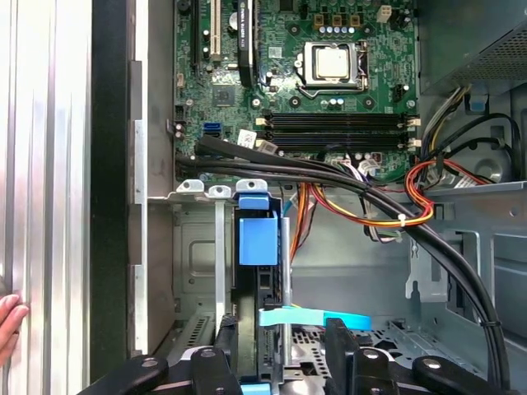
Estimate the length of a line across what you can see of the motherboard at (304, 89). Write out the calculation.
Real span ≈ 24.5 cm
Edges: (174, 89), (416, 89)
Span in pixels = 416 − 174 = 242 px
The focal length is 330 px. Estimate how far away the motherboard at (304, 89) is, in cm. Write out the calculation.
Distance from the camera = focal length × real span / span in pixels = 330 × 24.5 / 242 = 33.4 cm
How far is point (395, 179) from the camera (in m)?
0.315
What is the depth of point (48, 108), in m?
0.336
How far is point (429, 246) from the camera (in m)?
0.241
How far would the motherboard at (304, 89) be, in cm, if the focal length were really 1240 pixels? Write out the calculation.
Distance from the camera = focal length × real span / span in pixels = 1240 × 24.5 / 242 = 125.5 cm
